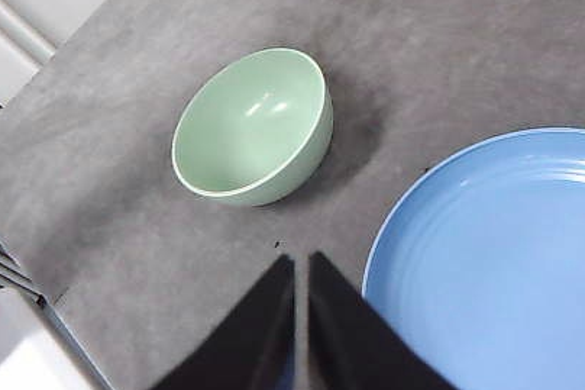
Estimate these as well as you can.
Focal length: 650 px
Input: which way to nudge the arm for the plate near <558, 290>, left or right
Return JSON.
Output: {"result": "right"}
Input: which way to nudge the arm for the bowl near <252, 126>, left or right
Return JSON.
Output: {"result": "left"}
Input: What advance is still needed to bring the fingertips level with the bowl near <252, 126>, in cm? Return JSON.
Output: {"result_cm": 41.4}
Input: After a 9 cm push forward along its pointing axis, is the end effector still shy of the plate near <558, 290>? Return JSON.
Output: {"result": true}
